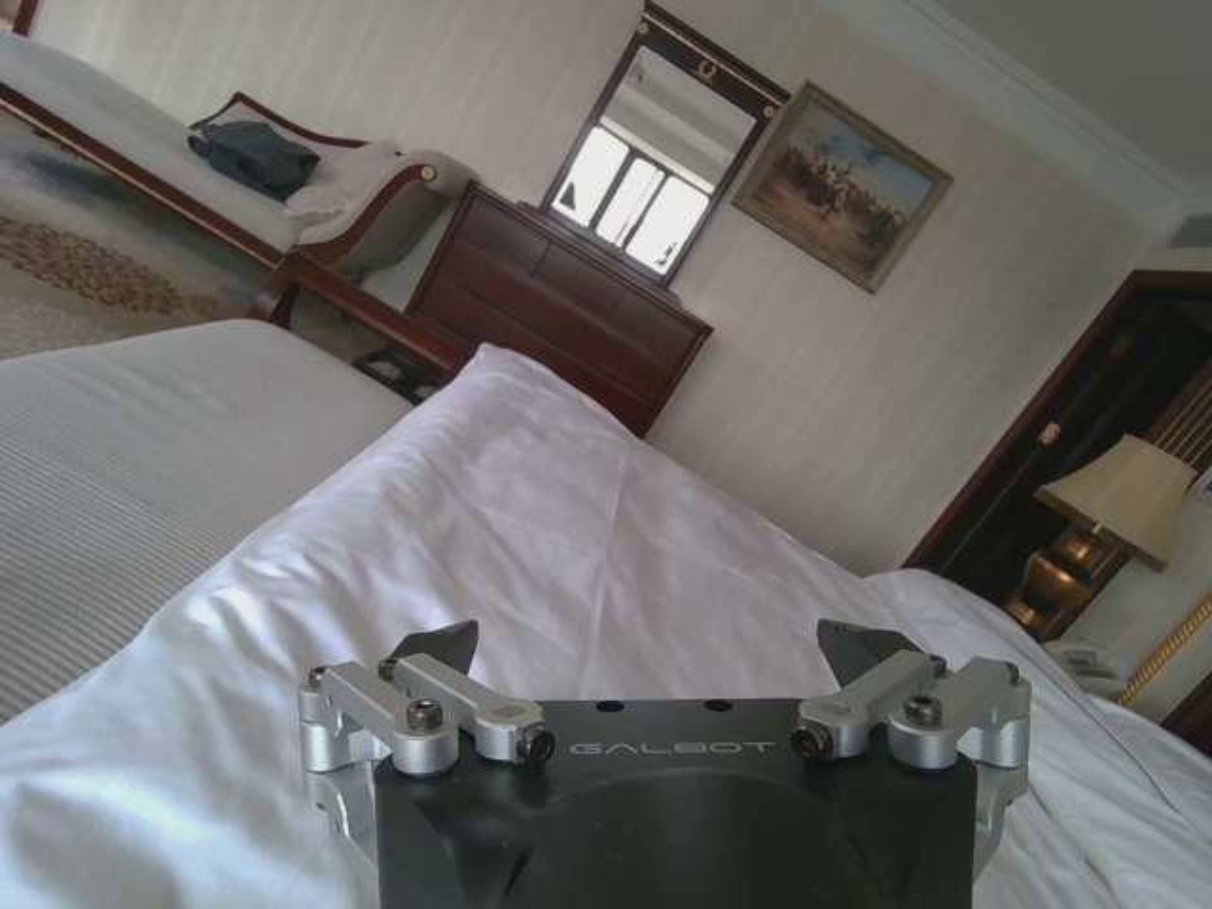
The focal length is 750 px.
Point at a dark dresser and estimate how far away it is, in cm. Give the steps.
Position in the image: (512, 279)
Edge pixels: (439, 245), (682, 372)
Apparent span = √((682 - 439)² + (372 - 245)²) = 274 px
Actual span ≈ 113.3 cm
Depth = focal length × actual span / apparent span = 750 × 113.3 / 274 = 310.1 cm
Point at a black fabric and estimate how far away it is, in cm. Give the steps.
Position in the image: (241, 150)
Edge pixels: (200, 126), (305, 179)
Apparent span = √((305 - 200)² + (179 - 126)²) = 118 px
Actual span ≈ 44.2 cm
Depth = focal length × actual span / apparent span = 750 × 44.2 / 118 = 280.9 cm
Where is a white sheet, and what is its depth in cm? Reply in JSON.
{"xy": [512, 510], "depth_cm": 96.5}
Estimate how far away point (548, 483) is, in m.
1.10
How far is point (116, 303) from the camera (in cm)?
227.8
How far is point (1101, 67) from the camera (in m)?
2.87
